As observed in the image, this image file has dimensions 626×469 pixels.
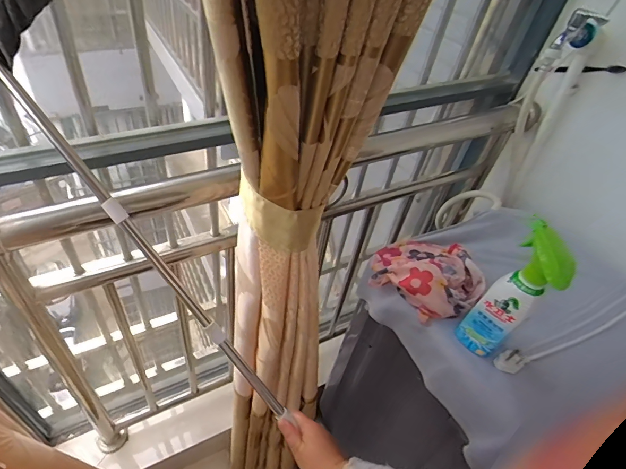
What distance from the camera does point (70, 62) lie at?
1.856 feet

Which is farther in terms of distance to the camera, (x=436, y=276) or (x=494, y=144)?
(x=494, y=144)

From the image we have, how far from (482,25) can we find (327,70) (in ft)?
3.12

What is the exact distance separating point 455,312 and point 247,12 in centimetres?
59.0

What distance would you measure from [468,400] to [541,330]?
18.4 cm

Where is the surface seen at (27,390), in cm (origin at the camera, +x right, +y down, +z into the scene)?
(-86.1, 47.2, 105.5)

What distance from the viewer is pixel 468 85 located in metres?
0.98

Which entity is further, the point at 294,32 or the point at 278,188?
the point at 278,188

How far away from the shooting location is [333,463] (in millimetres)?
545

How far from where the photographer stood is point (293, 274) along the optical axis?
495 mm

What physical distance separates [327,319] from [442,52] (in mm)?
1005

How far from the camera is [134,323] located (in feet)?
3.51

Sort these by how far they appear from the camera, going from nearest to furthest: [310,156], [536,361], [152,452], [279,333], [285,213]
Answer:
[310,156]
[285,213]
[279,333]
[536,361]
[152,452]

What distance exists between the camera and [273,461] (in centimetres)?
102.4

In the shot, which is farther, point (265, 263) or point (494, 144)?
point (494, 144)

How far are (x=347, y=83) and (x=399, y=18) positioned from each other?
0.226 feet

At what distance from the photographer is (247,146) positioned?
39.2cm

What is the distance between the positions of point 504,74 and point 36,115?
1051 mm

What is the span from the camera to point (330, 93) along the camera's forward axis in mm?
337

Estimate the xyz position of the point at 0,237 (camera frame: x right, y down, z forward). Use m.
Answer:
(-0.450, 0.005, 0.499)

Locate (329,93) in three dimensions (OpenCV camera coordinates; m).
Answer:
(0.013, -0.124, 0.337)

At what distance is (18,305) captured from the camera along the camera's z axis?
0.60 metres

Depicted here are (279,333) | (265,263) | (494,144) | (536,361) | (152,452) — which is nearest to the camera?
(265,263)
